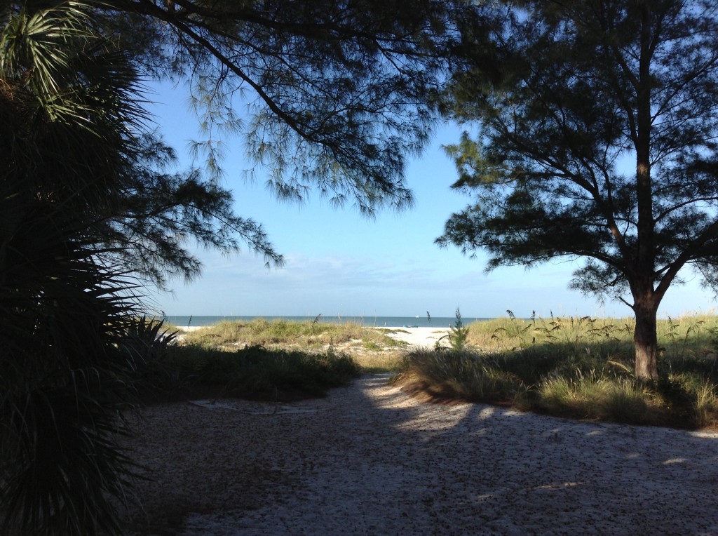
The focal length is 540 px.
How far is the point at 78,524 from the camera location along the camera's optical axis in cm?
258

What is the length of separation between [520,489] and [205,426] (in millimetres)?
3858

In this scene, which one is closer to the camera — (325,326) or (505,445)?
(505,445)

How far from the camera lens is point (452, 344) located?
36.4ft

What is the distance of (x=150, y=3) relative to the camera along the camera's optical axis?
16.3 feet

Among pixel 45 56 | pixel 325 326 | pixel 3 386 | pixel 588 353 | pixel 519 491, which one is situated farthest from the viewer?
pixel 325 326

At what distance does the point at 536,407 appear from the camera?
6926 millimetres

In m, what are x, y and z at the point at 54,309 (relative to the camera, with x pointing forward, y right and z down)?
(2.61, -1.47, 0.20)

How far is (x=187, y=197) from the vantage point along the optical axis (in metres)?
7.15

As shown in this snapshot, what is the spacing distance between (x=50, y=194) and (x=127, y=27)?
2.94 meters

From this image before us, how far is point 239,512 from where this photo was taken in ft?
12.6

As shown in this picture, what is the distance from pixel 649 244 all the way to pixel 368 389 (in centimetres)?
512

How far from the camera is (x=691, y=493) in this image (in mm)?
4168

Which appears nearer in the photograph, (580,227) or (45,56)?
(45,56)

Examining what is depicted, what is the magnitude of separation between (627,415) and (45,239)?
631 centimetres

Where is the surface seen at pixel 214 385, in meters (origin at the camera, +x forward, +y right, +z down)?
(8.80, -2.36, 1.91)

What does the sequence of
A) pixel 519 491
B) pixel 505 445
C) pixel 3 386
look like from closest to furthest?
1. pixel 3 386
2. pixel 519 491
3. pixel 505 445

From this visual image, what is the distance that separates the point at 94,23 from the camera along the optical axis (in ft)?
12.6

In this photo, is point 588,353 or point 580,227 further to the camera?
point 588,353

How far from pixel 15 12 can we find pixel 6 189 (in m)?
1.76

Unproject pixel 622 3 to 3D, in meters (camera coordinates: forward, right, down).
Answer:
(7.32, 3.57, -3.58)

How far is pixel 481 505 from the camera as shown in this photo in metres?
3.97

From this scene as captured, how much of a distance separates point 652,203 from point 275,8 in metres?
5.62
